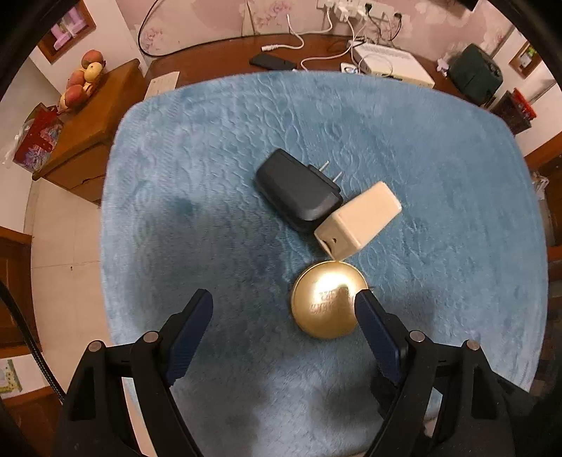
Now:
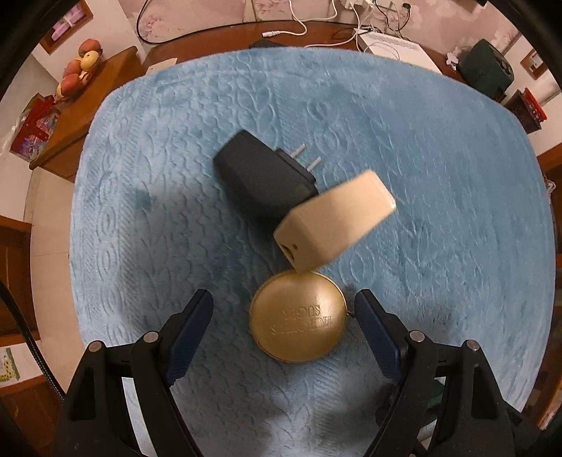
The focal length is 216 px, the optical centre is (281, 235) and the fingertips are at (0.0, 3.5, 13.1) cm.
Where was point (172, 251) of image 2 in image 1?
[217, 251]
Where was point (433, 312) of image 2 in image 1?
[435, 294]
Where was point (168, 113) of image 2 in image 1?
[201, 128]
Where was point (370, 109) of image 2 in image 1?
[375, 128]
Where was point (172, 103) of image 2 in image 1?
[204, 120]
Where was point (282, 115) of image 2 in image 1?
[304, 134]
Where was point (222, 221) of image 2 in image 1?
[263, 224]
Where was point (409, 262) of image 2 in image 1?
[412, 253]
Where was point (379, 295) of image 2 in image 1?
[390, 281]
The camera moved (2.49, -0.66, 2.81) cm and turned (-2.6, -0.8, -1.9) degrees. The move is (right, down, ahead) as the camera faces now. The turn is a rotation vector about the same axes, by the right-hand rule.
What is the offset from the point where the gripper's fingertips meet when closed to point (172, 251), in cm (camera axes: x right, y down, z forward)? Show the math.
Match in image 1: (217, 251)
Lens distortion: too large to triangulate
Depth ~ 12.4 cm
Right of the camera ~ -6.9 cm
Down from the camera ~ 1.1 cm
From the fingertips = (right, down, depth) - fingertips = (-6.9, 1.1, 12.4) - (0.0, 3.5, 13.1) = (-6.9, -2.4, -0.7) cm
Would closing now pinch that exact spot? no
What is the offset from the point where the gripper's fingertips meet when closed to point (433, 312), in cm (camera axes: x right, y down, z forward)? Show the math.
Match in image 1: (435, 294)
Lens distortion: noticeable, but triangulation still works here
With the camera's turn undone = (435, 294) rotated by (2.6, 0.8, 1.9) degrees = (436, 289)
Shift in y = 289 - 312 = -23 px
Pixels from centre = 289 - 235 = 54 px
Depth = (focal length * move down - pixels from centre * move ahead) / shift = (216 * (-0.66) - 54 * 2.81) / (-23) = (-142.56 - 151.74) / (-23) = -294.3 / (-23) = 12.8 cm
Right of the camera ~ 11.6 cm
Down from the camera ~ 5.9 cm
From the fingertips = (right, down, depth) - fingertips = (11.6, 5.9, 12.8) - (0.0, 3.5, 13.1) = (11.6, 2.4, -0.3) cm
Would closing now pinch that exact spot? no
